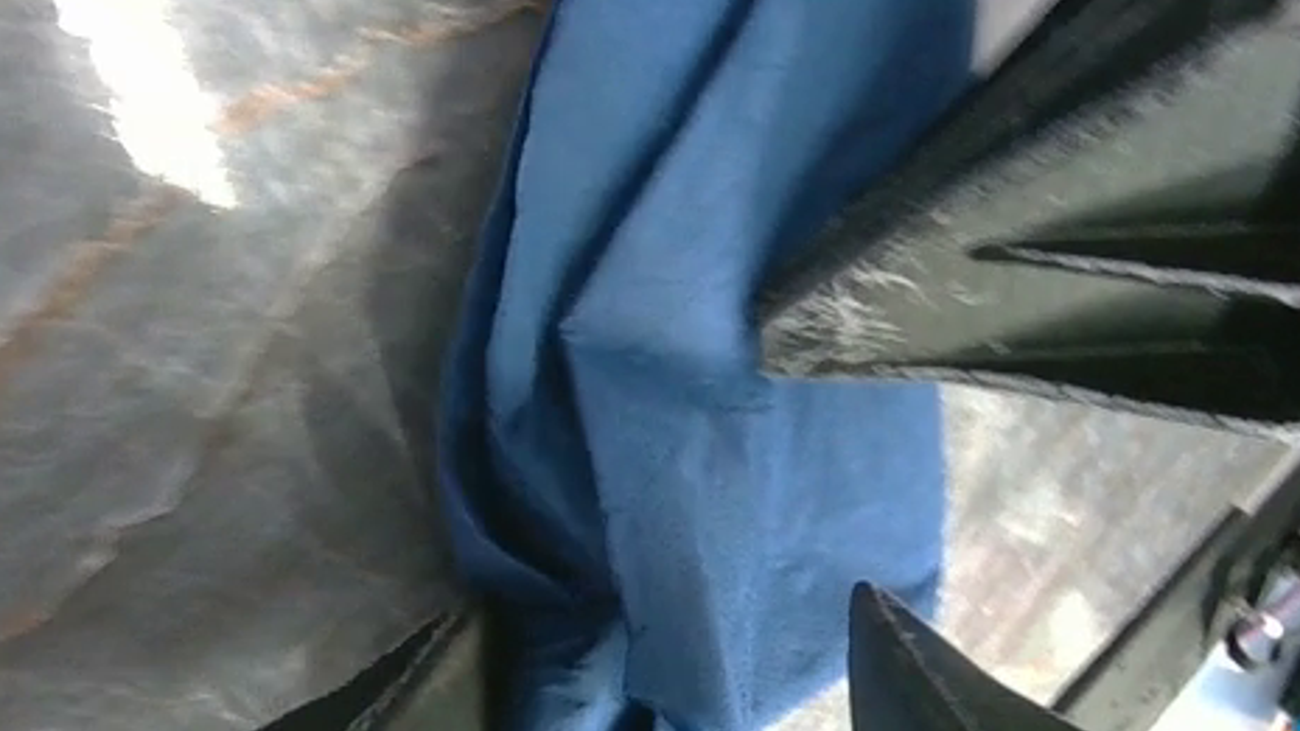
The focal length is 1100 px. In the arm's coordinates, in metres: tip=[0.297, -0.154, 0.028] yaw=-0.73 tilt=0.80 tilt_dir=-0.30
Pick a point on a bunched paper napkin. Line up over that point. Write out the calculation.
Bunched paper napkin: pixel (707, 362)
Going straight down, the gripper lands at: (665, 613)
Gap right in the picture ≈ 0.025 m
Gap up in the picture ≈ 0.023 m
Picture right, in the arm's axes = (cos(yaw), sin(yaw)) = (cos(-0.73), sin(-0.73)) = (0.745, -0.667)
Picture up, in the arm's axes = (-sin(yaw), cos(yaw)) = (0.667, 0.745)
Move = gap right * picture right + gap up * picture up = 0.025 * (0.745, -0.667) + 0.023 * (0.667, 0.745) = (0.034, 0.000) m
New position = tip + move = (0.297, -0.154) + (0.034, 0.000) = (0.331, -0.154) m
Distance to move = sqrt(0.034^2 + 0.000^2) = 0.034 m
Lined up to begin with (within 0.02 m)? 0.034 >= 0.02, so no
